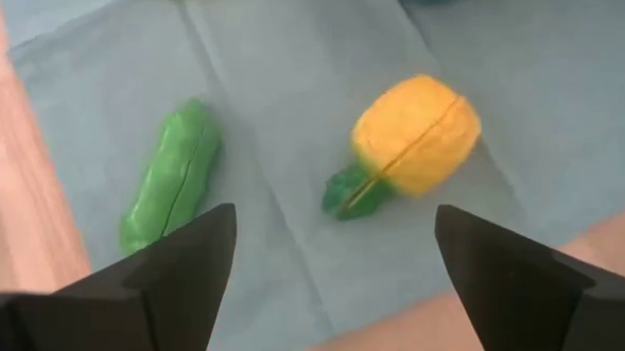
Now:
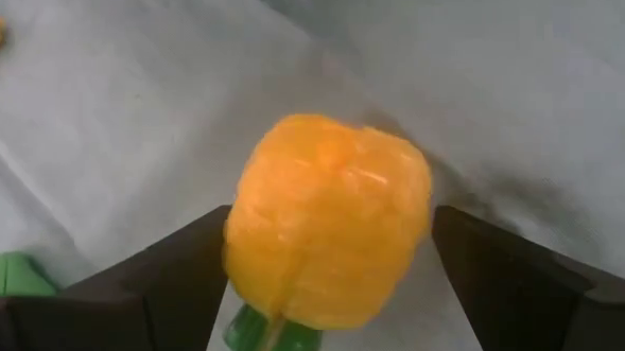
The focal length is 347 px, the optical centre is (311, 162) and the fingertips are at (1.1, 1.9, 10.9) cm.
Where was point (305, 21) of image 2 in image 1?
[425, 32]
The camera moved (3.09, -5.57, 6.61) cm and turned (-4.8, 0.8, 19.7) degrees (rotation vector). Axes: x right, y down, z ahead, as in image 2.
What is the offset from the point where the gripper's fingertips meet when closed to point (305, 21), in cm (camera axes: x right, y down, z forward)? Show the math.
Match in image 1: (425, 32)
Lens distortion: small
Corrected for the turn = (425, 32) rotated by (4.8, -0.8, -19.7) degrees = (367, -33)
Shift in x = 367 − 305 = 62 px
Pixels from centre = 367 − 311 = 56 px
Depth = (focal length × move right − pixels from centre × move ahead) / shift = (347 × 3.09 − 56 × 6.61) / 62 = (1072.23 − 370.16) / 62 = 702.07 / 62 = 11.3 cm
Right of the camera = (x − centre x) × depth / focal length = (305 − 311) × 11.3 / 347 = -0.2 cm
Down from the camera = (y − centre y) × depth / focal length = (21 − 162) × 11.3 / 347 = -4.6 cm
Offset = (right, down, depth) − fingertips = (-0.2, -4.6, 11.3) − (1.1, 1.9, 10.9) = (-1.3, -6.5, 0.4) cm
Would the fingertips close on that exact spot? no
